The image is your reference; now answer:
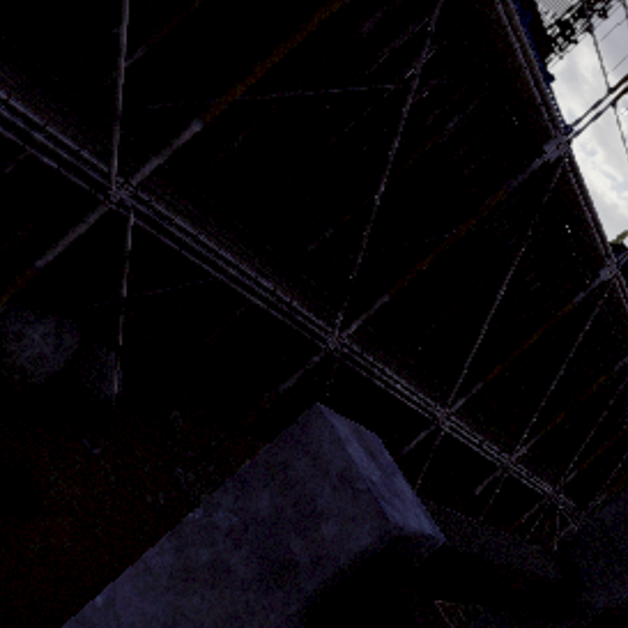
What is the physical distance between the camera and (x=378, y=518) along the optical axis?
115 inches

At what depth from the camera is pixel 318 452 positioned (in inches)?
124

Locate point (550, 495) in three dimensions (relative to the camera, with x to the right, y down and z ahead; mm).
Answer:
(6229, 4663, 19236)

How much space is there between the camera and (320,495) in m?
3.07

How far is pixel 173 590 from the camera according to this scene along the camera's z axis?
3265mm

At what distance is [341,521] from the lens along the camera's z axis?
2988 mm

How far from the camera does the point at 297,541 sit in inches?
120

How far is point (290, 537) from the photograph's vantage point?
3.08 m

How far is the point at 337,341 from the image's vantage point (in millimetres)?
9701

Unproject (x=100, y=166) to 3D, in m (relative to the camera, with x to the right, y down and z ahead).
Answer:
(-1.75, -1.25, 6.26)

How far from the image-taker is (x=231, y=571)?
3158mm

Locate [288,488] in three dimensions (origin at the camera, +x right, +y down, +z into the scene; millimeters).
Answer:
(-83, 702, 3159)
